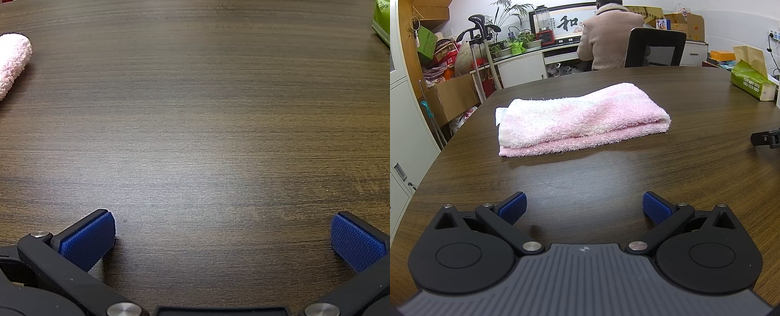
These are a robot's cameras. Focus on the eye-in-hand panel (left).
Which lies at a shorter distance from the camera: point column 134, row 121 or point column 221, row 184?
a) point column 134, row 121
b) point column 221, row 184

b)

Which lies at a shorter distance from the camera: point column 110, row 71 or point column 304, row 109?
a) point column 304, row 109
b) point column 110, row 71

a)

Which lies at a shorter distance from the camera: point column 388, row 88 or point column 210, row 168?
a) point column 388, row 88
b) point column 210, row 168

b)

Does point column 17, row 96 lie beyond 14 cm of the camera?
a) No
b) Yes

b)

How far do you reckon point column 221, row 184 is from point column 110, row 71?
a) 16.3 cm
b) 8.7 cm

a)

